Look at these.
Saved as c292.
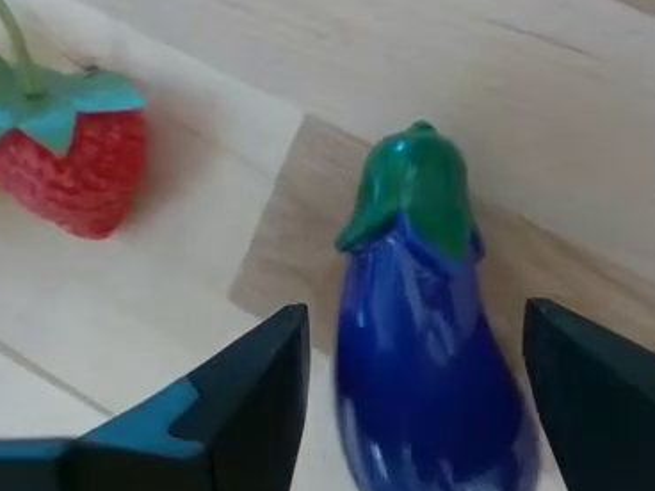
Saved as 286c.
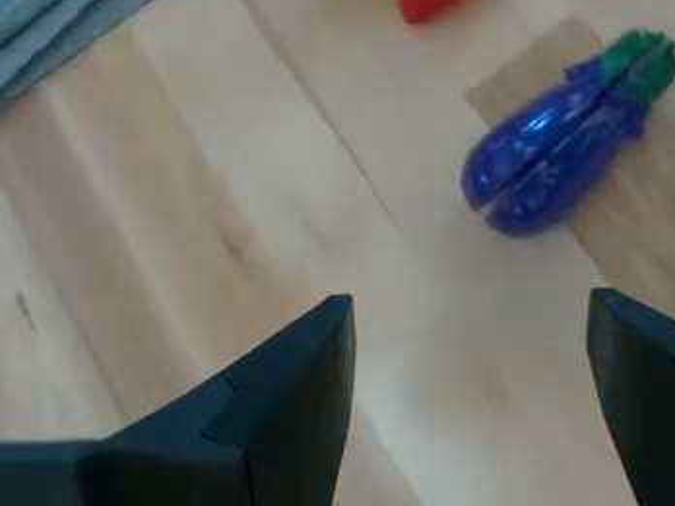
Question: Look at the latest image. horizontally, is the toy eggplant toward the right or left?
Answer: right

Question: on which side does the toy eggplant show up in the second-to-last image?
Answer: right

